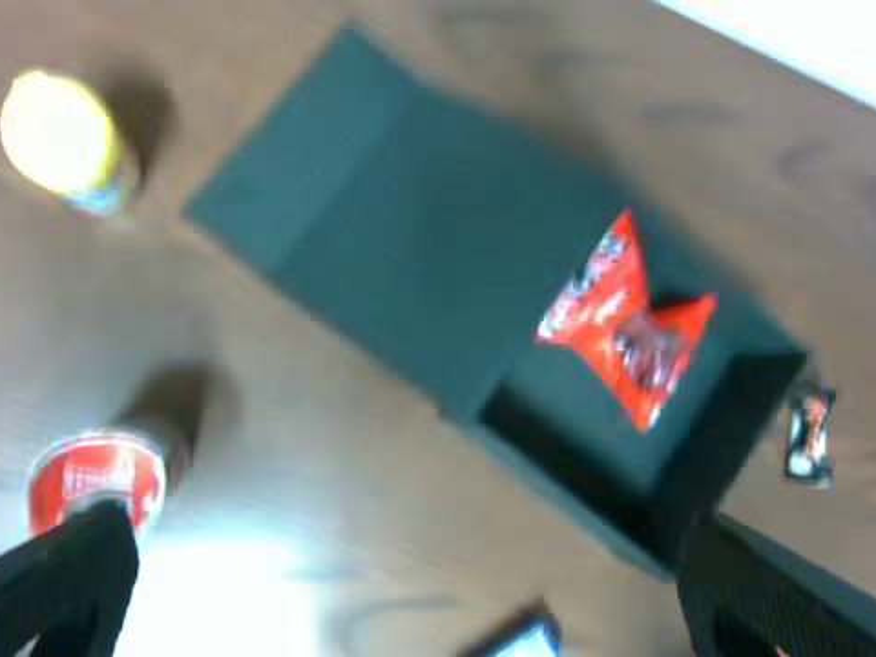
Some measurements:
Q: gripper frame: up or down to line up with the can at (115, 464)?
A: down
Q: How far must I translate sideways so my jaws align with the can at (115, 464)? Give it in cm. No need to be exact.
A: 16 left
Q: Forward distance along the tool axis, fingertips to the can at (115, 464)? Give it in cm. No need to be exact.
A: 19
